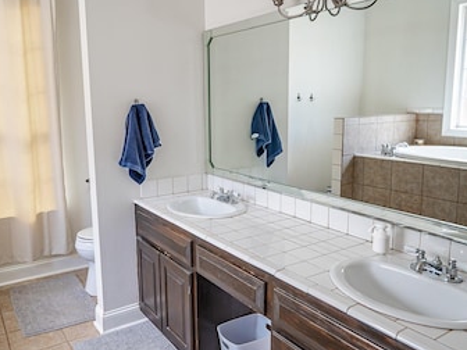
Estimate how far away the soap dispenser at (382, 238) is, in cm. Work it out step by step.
Edge pixels: (381, 223), (380, 254)
True size ~ 12.5 cm
Apparent size = sqrt((381 - 380)**2 + (254 - 223)**2) = 31 px
Focal length ~ 400 px
Distance = focal length * true size / apparent size = 400 * 12.5 / 31 = 161.3 cm
